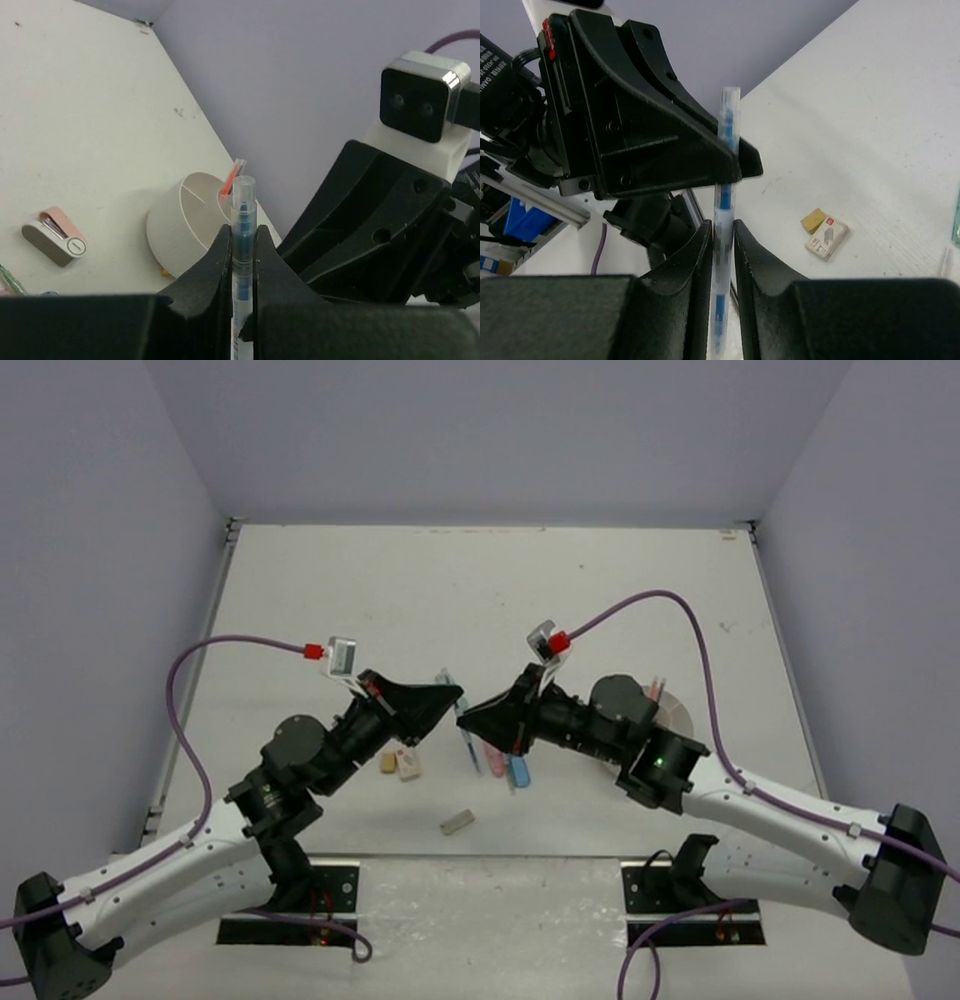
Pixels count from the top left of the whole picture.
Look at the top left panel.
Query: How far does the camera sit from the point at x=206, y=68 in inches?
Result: roughly 34.8 in
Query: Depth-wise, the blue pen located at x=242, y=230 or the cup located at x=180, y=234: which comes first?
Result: the blue pen
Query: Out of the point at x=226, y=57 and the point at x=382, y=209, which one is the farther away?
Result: the point at x=226, y=57
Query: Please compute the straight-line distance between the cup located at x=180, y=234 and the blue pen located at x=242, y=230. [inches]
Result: roughly 12.9 in
